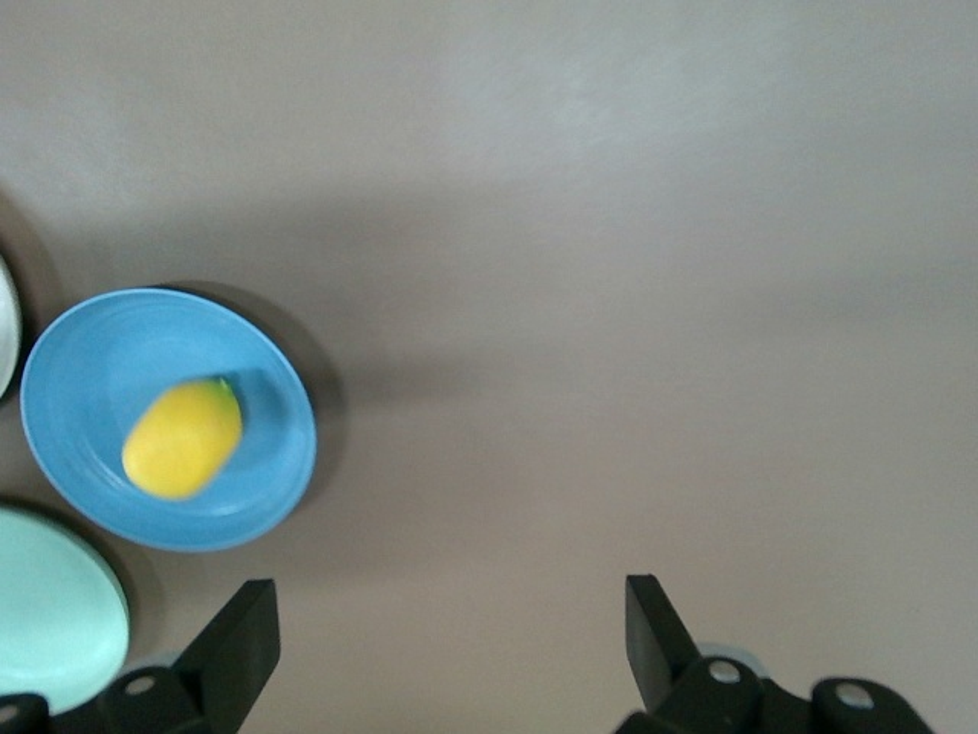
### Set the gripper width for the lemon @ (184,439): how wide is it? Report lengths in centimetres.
6.0 centimetres.

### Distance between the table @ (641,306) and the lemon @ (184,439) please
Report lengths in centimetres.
32.0 centimetres.

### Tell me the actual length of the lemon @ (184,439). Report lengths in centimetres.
8.5 centimetres.

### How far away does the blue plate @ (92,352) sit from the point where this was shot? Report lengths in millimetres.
409 millimetres.

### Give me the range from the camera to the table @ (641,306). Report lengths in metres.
0.419 metres.

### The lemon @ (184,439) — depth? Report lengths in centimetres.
38.1 centimetres.

